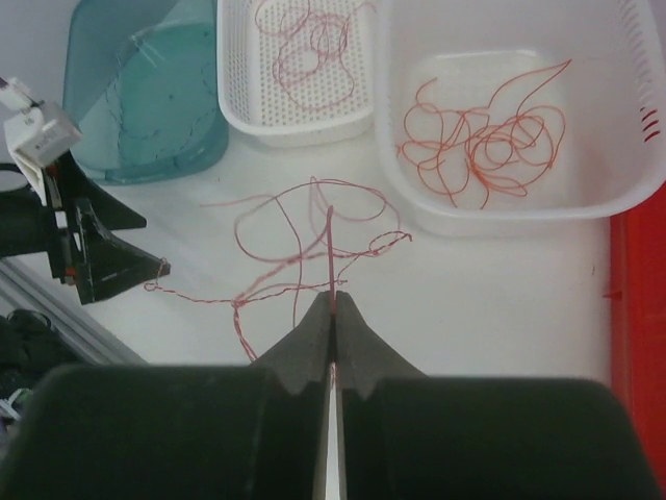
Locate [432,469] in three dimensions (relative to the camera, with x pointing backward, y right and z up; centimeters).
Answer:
(-3.0, 0.7, -1.6)

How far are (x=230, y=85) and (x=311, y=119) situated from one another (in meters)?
0.126

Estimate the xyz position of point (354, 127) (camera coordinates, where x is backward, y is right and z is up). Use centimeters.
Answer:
(-55.4, 2.7, 17.4)

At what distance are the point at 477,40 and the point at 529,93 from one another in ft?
0.355

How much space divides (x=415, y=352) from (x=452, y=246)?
0.485 feet

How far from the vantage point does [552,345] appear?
0.491 metres

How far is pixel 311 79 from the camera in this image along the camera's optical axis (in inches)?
25.18

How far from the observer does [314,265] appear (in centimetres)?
56.0

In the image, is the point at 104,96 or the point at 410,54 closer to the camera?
the point at 410,54

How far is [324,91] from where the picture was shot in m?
0.631

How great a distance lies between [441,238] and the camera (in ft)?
1.789

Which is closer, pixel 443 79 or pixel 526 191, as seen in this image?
pixel 526 191

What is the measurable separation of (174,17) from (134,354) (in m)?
0.583

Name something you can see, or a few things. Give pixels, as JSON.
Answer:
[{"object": "cable strand", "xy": [330, 245]}]

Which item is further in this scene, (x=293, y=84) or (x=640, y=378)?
(x=293, y=84)

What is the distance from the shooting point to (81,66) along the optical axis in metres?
0.640

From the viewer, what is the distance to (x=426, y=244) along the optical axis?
54.6 cm

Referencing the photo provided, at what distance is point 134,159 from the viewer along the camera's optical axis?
0.648 metres
